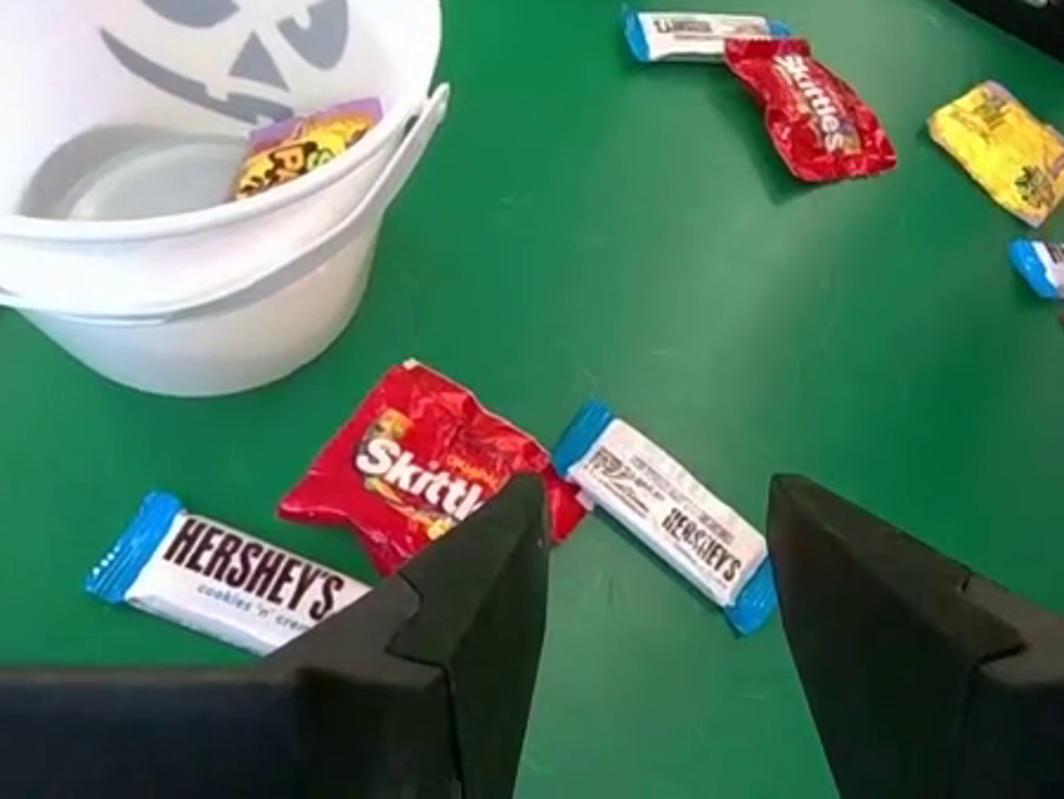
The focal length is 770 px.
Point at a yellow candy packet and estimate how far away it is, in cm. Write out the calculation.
Position in the image: (1010, 150)
Opposite edges: (955, 100), (1062, 200)
Span in the image = √((1062 - 955)² + (200 - 100)²) = 146 px
Actual span ≈ 7.7 cm
Depth = focal length · actual span / span in the image = 770 · 7.7 / 146 = 40.6 cm
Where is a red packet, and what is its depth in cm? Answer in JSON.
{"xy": [833, 145], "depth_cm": 36.9}
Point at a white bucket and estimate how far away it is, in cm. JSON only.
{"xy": [60, 88], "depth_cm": 25.0}
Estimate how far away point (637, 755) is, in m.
0.239
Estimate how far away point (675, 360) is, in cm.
30.5
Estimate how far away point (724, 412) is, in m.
0.300
